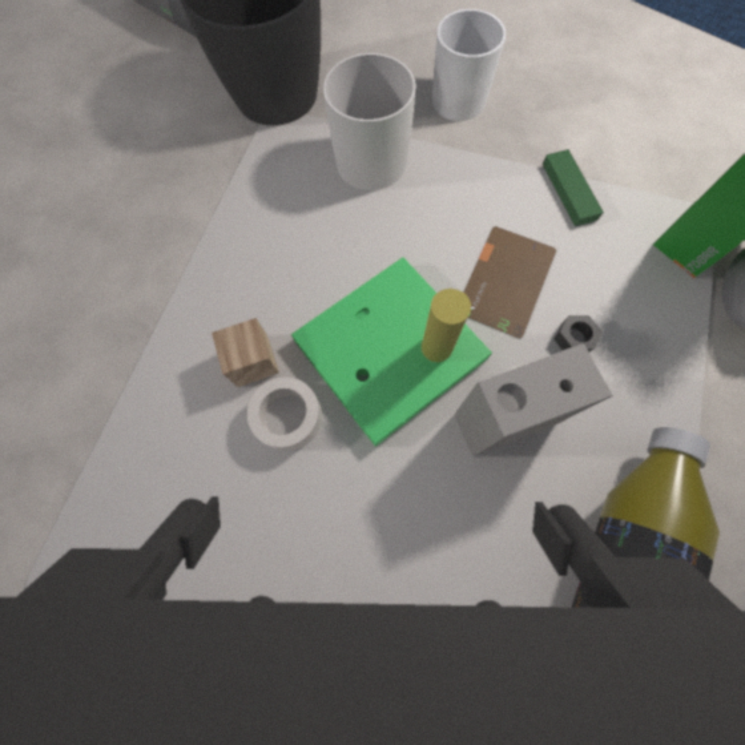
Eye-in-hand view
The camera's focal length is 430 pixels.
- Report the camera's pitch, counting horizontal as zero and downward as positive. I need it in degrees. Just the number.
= 72
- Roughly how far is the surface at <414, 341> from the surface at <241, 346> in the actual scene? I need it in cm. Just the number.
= 11.9
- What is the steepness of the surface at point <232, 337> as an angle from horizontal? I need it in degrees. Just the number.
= 0
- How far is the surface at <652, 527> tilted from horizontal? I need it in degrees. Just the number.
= 31
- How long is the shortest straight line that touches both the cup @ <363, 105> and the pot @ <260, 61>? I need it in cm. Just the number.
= 3.6
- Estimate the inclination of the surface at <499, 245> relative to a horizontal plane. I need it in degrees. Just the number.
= 0
